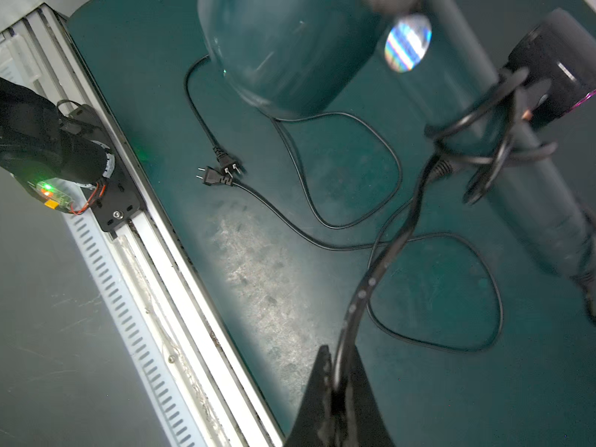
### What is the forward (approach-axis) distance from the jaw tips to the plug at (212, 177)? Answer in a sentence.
The forward offset of the plug at (212, 177) from the gripper's fingertips along the gripper's axis is 31.1 centimetres.

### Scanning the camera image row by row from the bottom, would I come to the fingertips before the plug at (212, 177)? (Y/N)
Y.

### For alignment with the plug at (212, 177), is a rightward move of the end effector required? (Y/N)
N.

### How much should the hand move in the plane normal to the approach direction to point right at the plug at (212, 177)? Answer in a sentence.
The sideways and vertical offset from the gripper's axis to the plug at (212, 177) is 19.3 centimetres left and 3.5 centimetres down.

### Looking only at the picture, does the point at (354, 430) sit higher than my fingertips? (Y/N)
N.

